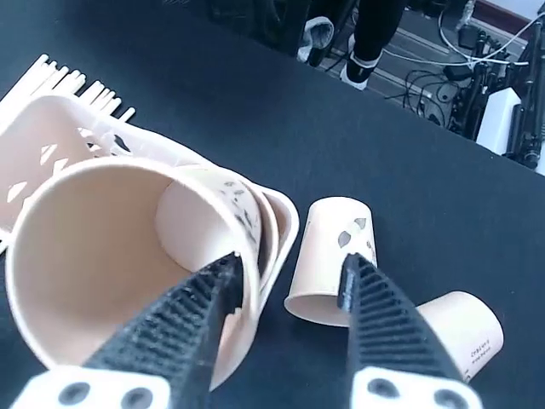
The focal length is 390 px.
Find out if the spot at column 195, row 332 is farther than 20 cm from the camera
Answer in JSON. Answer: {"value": false}
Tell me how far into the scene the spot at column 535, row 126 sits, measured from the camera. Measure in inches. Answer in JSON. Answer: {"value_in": 40.2}
